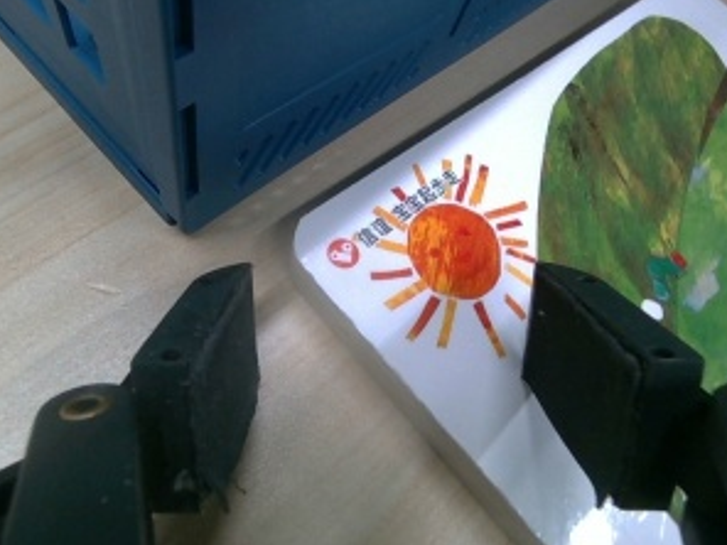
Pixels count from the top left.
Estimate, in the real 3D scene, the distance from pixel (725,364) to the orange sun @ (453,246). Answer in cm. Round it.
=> About 6cm, straight-line.
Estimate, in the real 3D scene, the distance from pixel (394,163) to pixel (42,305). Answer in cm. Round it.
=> About 8cm, straight-line.
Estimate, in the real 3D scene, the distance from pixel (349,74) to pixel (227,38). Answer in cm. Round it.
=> About 4cm, straight-line.
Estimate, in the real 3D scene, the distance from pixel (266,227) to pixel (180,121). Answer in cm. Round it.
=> About 4cm, straight-line.
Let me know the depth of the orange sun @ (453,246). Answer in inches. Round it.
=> 5in or so.
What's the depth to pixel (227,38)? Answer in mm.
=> Somewhere near 75mm.
